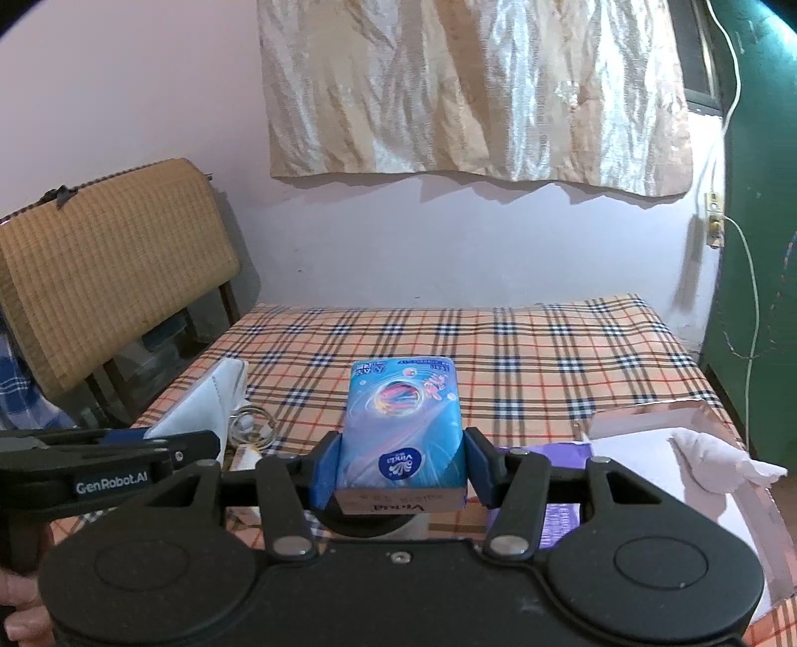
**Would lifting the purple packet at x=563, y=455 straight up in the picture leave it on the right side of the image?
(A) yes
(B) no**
(A) yes

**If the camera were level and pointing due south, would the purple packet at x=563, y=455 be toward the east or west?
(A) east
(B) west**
(B) west

